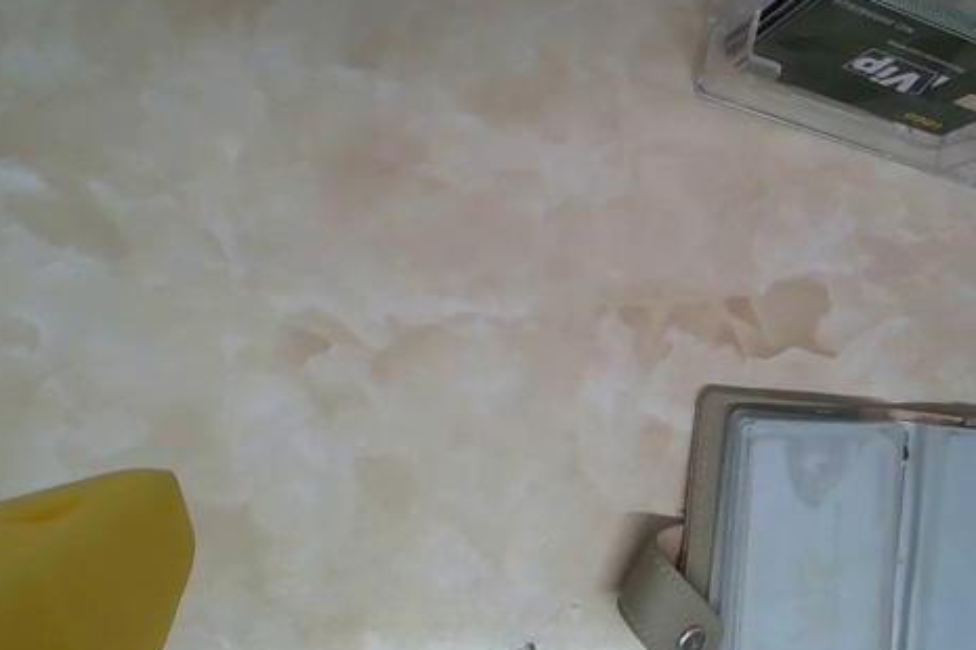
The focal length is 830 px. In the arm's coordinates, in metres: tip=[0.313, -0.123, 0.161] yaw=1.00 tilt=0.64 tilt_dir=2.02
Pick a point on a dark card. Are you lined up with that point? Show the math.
Dark card: pixel (901, 55)
Going straight down, the gripper lands at: (404, 379)
Offset right in the picture ~ 0.139 m
Offset up in the picture ~ 0.096 m
Picture right, in the arm's axes = (cos(yaw), sin(yaw)) = (cos(1.00), sin(1.00)) = (0.540, 0.841)
Picture up, in the arm's axes = (-sin(yaw), cos(yaw)) = (-0.841, 0.540)
Move = offset right * picture right + offset up * picture up = 0.139 * (0.540, 0.841) + 0.096 * (-0.841, 0.540) = (-0.006, 0.169) m
Target = tip + move = (0.313, -0.123) + (-0.006, 0.169) = (0.307, 0.046) m
Distance to move = sqrt((-0.006)**2 + 0.169**2) = 0.169 m
Lined up (within 0.02 m)? 0.169 >= 0.02, so no
